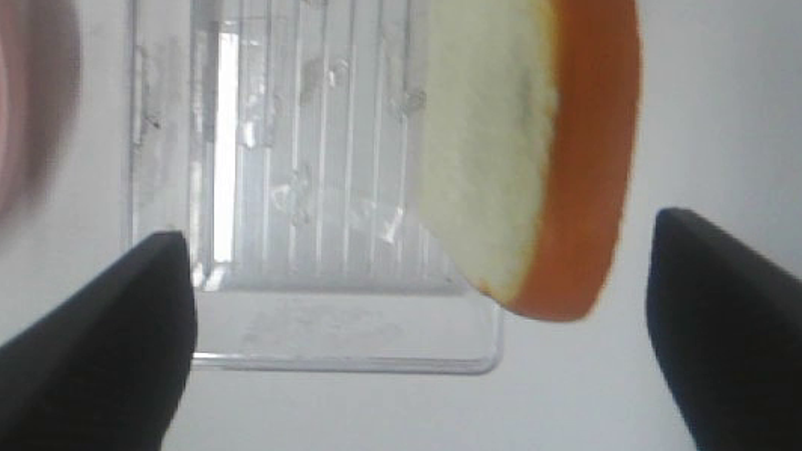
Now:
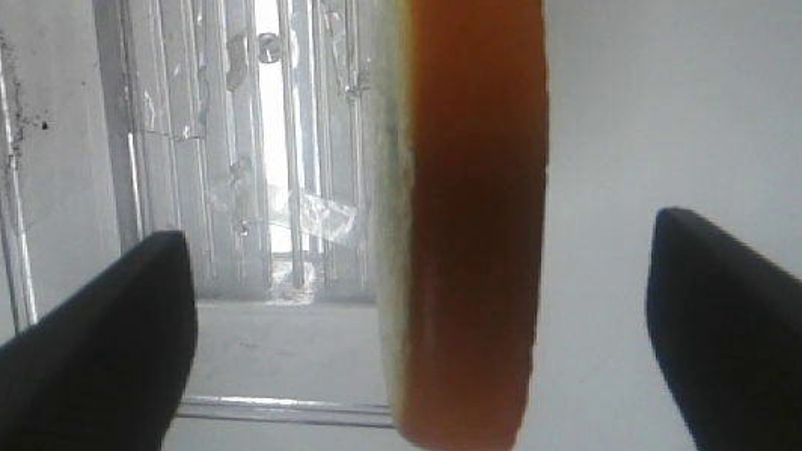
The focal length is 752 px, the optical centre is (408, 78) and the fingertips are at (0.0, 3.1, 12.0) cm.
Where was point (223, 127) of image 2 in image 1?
[291, 138]
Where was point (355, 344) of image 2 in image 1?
[395, 321]
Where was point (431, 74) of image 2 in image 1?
[573, 49]
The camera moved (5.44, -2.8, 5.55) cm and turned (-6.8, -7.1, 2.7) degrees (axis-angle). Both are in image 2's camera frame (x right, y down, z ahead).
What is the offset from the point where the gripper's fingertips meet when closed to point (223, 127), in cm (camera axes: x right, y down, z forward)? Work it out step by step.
Same point in image 1: (291, 138)
Lens distortion: small
With the camera's turn undone = (291, 138) rotated by (6.8, 7.1, -2.7) degrees = (386, 52)
Parallax in x = 386 - 223 = 163 px
Pixels from centre = 386 - 408 = -22 px
Depth = (focal length * move right - pixels from centre * move ahead) / parallax = (752 * 5.44 - (-22) * 5.55) / 163 = (4090.88 - (-122.1)) / 163 = 4212.98 / 163 = 25.8 cm
Right of the camera = (x - centre x) * depth / focal length = (223 - 408) * 25.8 / 752 = -6.3 cm
Down from the camera = (y - centre y) * depth / focal length = (127 - 78) * 25.8 / 752 = 1.7 cm
Offset = (right, down, depth) - fingertips = (-6.3, 1.7, 25.8) - (0.0, 3.1, 12.0) = (-6.3, -1.4, 13.8) cm
Between the fingers? no
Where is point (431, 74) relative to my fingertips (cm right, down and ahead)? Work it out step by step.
Same point in image 1: (573, 49)
Lens distortion: small
With the camera's turn undone = (573, 49) rotated by (6.8, 7.1, -2.7) degrees = (673, -54)
Parallax in x = 673 - 431 = 242 px
Pixels from centre = 673 - 408 = 265 px
Depth = (focal length * move right - pixels from centre * move ahead) / parallax = (752 * 5.44 - 265 * 5.55) / 242 = (4090.88 - 1470.75) / 242 = 2620.13 / 242 = 10.8 cm
Right of the camera = (x - centre x) * depth / focal length = (431 - 408) * 10.8 / 752 = 0.3 cm
Down from the camera = (y - centre y) * depth / focal length = (74 - 78) * 10.8 / 752 = -0.1 cm
Offset = (right, down, depth) - fingertips = (0.3, -0.1, 10.8) - (0.0, 3.1, 12.0) = (0.3, -3.2, -1.2) cm
Between the fingers? no
